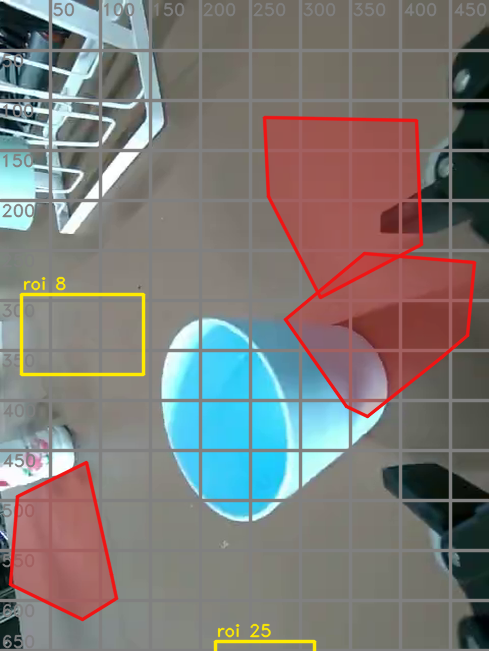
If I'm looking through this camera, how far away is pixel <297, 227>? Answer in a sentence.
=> In this image, the depth of pixel <297, 227> is roughly 217 millimeters.
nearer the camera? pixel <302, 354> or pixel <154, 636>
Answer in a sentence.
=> In this photo, of pixel <302, 354> and pixel <154, 636>, the one closer to the camera is pixel <302, 354>.
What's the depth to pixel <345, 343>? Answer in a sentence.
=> The camera is separated from pixel <345, 343> by 174 millimeters.
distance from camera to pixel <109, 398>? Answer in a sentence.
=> From the viewpoint of this photo, pixel <109, 398> is 427 millimeters away.
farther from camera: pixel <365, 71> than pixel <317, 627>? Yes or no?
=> no
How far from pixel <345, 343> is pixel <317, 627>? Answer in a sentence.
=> The 3D distance between pixel <317, 627> and pixel <345, 343> comes to 180 millimeters.
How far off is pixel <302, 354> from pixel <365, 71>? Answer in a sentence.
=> The vector from pixel <365, 71> to pixel <302, 354> has a length of 136 millimeters.
